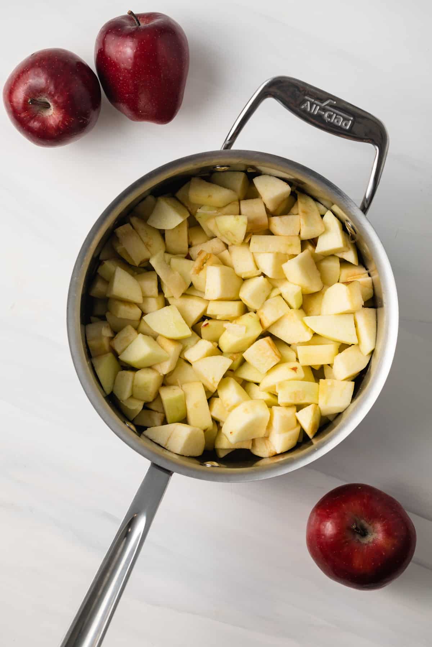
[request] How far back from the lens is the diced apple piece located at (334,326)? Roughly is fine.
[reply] 0.59m
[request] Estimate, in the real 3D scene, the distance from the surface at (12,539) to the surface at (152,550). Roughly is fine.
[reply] 0.11m
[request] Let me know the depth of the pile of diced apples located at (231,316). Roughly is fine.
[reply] 0.61m
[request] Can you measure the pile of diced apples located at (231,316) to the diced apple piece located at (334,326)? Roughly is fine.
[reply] 0.07m
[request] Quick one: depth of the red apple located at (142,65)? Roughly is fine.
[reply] 0.61m
